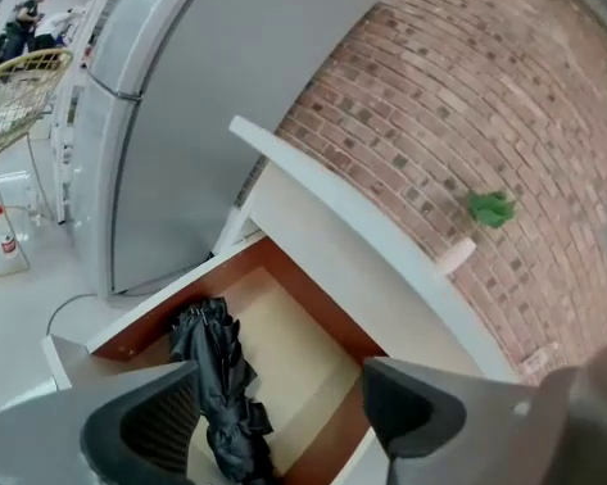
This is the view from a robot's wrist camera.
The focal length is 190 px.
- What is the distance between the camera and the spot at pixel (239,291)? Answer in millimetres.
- Maybe 305 mm.
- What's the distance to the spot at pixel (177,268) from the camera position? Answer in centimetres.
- That's 78.5 cm.
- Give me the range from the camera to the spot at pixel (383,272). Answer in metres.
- Roughly 0.174 m.
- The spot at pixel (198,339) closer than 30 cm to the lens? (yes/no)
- Yes
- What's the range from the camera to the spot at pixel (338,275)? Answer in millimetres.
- Roughly 192 mm from the viewpoint.
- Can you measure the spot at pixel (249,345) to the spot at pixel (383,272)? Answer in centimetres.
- ~21.9 cm
